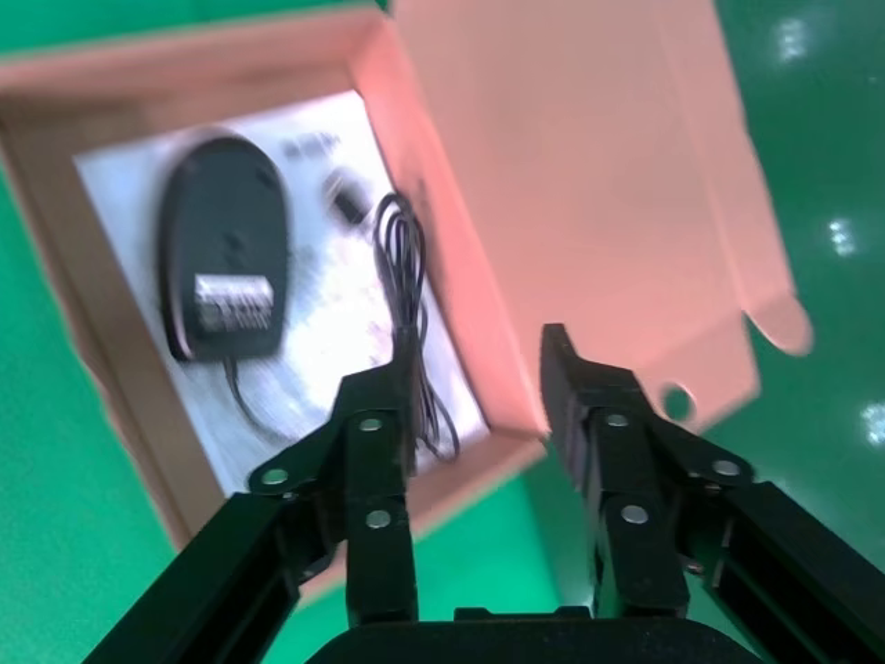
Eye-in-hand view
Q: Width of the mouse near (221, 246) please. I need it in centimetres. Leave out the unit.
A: 6.1
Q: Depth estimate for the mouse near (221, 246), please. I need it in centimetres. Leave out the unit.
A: 29.3
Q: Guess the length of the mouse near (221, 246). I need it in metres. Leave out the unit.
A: 0.111
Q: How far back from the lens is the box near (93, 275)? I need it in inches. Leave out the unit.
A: 11.0
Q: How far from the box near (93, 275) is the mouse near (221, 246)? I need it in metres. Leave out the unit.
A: 0.059
